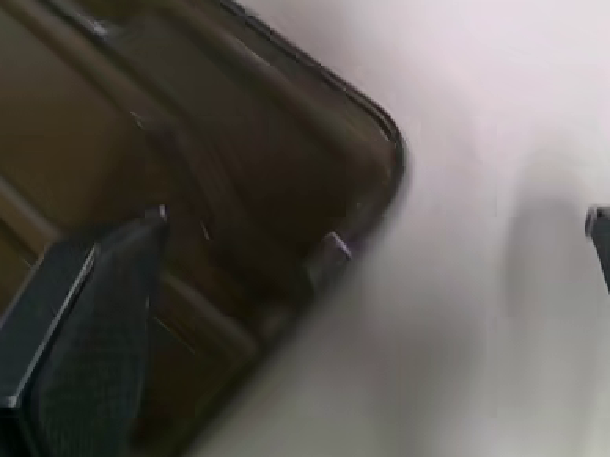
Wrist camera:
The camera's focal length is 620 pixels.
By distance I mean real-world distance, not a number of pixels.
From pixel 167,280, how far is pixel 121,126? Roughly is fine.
3 centimeters
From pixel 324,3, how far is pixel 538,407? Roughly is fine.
9 centimeters
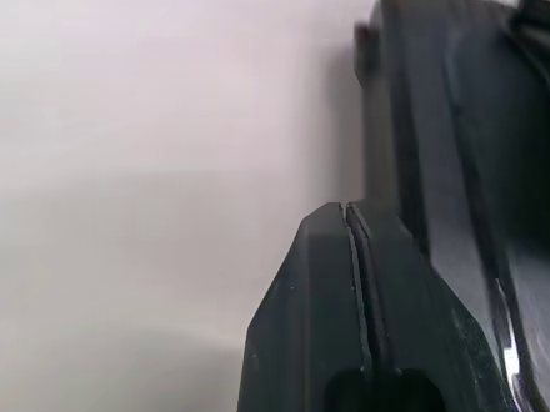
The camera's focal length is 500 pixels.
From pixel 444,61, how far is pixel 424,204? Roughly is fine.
6 centimeters
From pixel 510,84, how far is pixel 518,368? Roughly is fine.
10 centimeters
